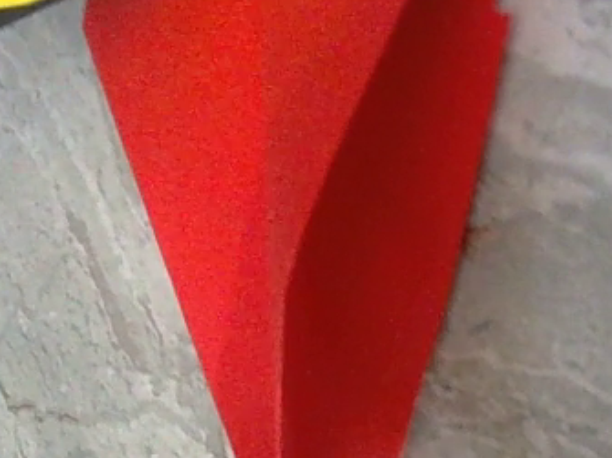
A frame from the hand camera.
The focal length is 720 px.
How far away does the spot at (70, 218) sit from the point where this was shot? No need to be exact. about 0.17 m
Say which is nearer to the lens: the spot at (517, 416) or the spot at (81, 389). the spot at (517, 416)
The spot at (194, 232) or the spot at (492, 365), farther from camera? the spot at (194, 232)
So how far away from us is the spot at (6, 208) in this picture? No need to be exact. about 0.19 m
